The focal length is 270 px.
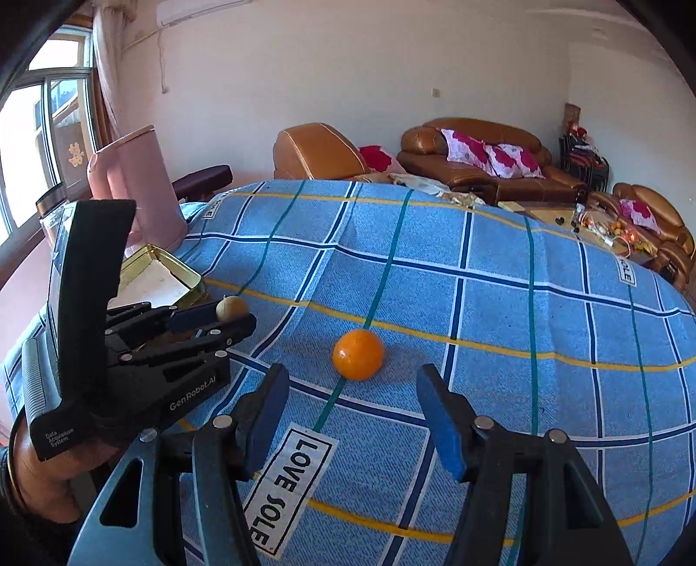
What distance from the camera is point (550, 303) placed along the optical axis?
0.216 metres

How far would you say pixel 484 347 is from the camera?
20.7cm

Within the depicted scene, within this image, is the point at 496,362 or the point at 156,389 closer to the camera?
the point at 156,389

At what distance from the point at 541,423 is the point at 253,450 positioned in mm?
196

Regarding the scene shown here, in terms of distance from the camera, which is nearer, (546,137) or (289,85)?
(289,85)

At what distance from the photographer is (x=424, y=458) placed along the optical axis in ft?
0.484

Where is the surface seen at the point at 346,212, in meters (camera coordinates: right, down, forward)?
(-0.006, -0.109, 0.323)

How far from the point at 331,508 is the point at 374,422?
6.7cm

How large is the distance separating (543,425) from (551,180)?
9.957 feet

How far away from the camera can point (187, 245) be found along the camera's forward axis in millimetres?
378

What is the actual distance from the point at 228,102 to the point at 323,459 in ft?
8.283

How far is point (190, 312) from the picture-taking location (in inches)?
6.96

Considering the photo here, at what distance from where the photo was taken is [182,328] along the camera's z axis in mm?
171

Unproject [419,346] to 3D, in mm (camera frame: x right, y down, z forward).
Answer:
(57, 39, 217)

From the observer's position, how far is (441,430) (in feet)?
0.261

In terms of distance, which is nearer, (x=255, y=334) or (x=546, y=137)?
(x=255, y=334)

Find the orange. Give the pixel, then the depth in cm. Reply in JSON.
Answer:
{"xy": [359, 354], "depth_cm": 18.6}

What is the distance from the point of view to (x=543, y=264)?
232 mm
